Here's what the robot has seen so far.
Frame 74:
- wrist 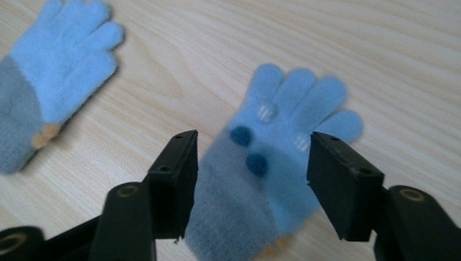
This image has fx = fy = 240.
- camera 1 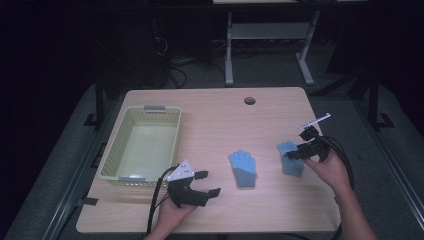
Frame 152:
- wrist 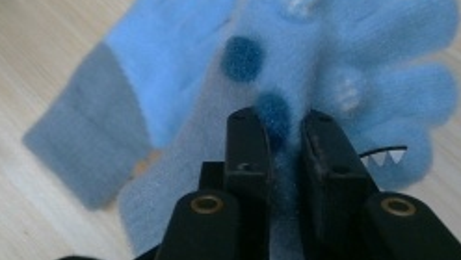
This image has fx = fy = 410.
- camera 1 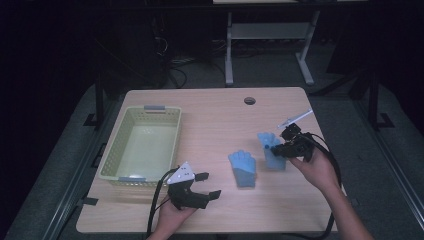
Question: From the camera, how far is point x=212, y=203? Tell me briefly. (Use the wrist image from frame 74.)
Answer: Close to 134 mm.

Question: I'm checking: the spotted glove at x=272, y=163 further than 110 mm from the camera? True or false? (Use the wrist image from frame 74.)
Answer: True

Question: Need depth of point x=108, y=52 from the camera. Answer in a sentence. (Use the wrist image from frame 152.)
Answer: The depth is 213 mm.

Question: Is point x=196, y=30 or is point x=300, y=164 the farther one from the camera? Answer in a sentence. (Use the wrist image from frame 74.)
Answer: That would be point x=196, y=30.

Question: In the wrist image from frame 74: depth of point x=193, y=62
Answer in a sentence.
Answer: Point x=193, y=62 sits about 170 mm away.

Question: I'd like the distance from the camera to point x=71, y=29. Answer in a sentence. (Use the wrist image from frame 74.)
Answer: Its depth is about 178 mm.

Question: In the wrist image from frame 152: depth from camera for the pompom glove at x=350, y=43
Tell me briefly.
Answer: 96 mm from the camera.

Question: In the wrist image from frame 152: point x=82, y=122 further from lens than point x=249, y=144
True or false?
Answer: True

